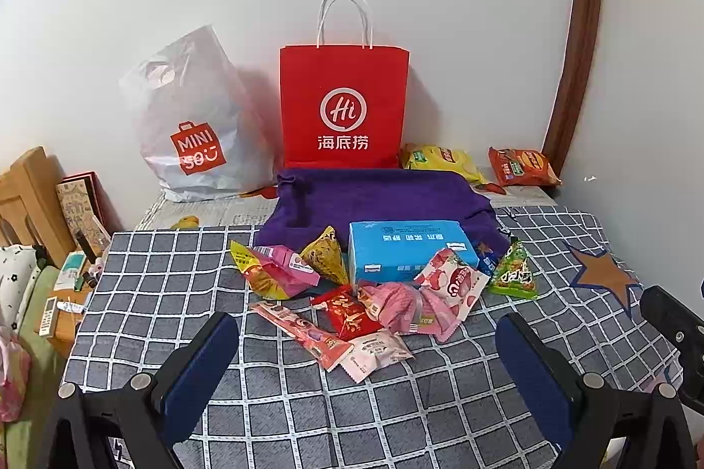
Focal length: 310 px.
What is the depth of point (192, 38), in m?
0.349
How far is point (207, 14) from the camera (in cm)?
44.7
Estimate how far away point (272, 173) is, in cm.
59.2
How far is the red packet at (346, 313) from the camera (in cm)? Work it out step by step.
True size ≈ 4.0 cm
Endpoints: (332, 326), (359, 303)
Size in the image = √((359 − 332)² + (326 − 303)²) = 35 px
Distance from the camera = focal length × true size ÷ size in the image = 310 × 4.0 ÷ 35 = 35.4 cm
